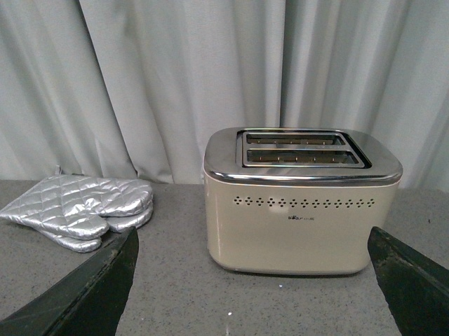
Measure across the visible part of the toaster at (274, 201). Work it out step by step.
Actual size ≈ 22.8 cm
Edge pixels: (205, 201), (391, 201)
Apparent size = 391 - 205 = 186 px
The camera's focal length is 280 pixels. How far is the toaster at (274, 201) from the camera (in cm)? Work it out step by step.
Depth = focal length * actual size / apparent size = 280 * 22.8 / 186 = 34.3 cm
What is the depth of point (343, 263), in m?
0.38
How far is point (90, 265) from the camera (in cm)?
7.6
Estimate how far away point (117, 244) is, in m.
0.09
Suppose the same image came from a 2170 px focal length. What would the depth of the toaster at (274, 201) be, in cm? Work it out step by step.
Depth = focal length * actual size / apparent size = 2170 * 22.8 / 186 = 266.0 cm
